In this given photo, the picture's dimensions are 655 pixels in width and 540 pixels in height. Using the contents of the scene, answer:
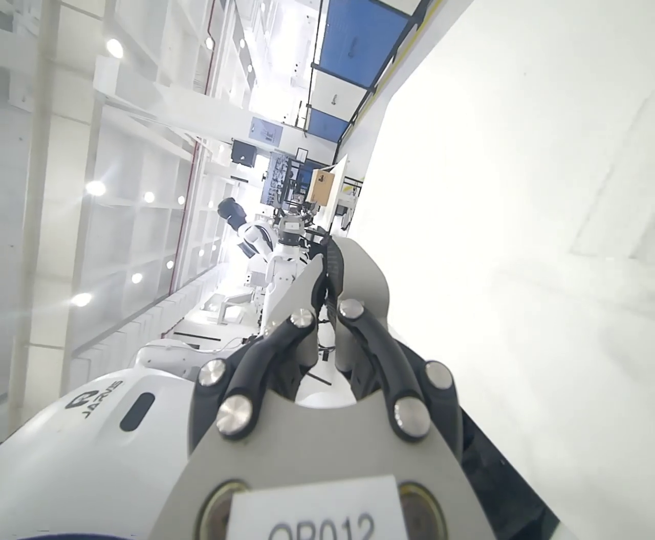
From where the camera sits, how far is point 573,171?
188mm

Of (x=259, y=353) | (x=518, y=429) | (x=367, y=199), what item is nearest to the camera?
(x=259, y=353)

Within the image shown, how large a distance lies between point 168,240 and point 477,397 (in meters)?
5.996

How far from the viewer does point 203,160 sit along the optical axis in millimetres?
4986

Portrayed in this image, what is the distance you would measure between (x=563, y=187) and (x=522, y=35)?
0.222 metres

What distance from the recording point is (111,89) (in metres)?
2.833

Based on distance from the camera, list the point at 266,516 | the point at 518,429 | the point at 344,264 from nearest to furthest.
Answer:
the point at 266,516 < the point at 344,264 < the point at 518,429

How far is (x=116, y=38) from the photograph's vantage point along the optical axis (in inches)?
117.66

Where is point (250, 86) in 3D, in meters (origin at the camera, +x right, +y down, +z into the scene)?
(-1.805, -3.900, 5.150)

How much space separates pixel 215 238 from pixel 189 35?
384.7cm

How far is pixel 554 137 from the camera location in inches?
8.24

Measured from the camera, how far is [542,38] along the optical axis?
24.4cm

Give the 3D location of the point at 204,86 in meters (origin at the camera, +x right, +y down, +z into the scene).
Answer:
(-2.456, -3.373, 4.427)

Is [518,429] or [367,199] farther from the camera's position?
[367,199]

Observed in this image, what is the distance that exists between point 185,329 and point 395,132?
19.432 feet

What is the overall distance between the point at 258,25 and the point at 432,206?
6534 mm

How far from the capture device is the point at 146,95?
10.663 ft

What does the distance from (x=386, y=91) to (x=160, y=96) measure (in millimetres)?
3353

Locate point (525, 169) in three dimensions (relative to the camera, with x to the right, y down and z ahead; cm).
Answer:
(19.3, -9.0, 23.0)

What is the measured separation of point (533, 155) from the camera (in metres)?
0.226

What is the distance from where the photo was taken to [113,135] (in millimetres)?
3306

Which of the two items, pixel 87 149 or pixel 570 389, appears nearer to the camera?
pixel 570 389

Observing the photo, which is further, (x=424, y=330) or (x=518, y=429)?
(x=424, y=330)
